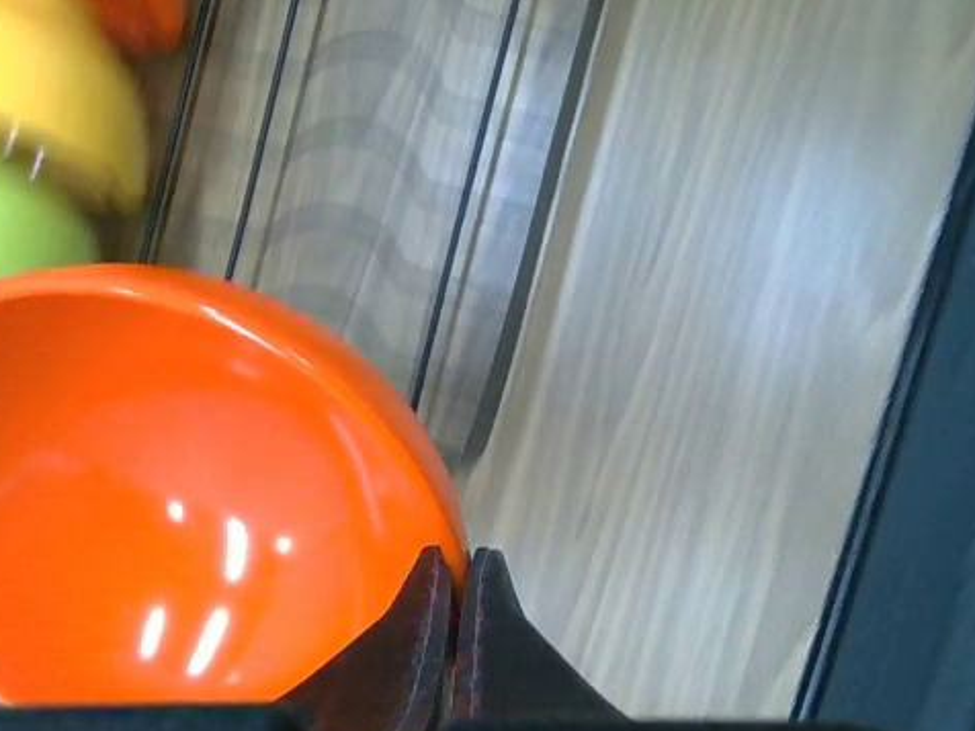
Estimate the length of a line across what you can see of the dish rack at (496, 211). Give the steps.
Real span ≈ 17.8 cm
Edges: (161, 121), (548, 220)
Span in the image = √((548 − 161)² + (220 − 121)²) = 399 px
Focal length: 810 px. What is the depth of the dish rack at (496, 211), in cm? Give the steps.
Distance = focal length × real span ÷ span in the image = 810 × 17.8 ÷ 399 = 36.1 cm
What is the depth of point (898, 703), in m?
0.339
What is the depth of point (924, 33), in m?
0.336
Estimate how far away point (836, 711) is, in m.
0.341
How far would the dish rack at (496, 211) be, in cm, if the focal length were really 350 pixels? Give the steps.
Distance = focal length × real span ÷ span in the image = 350 × 17.8 ÷ 399 = 15.6 cm
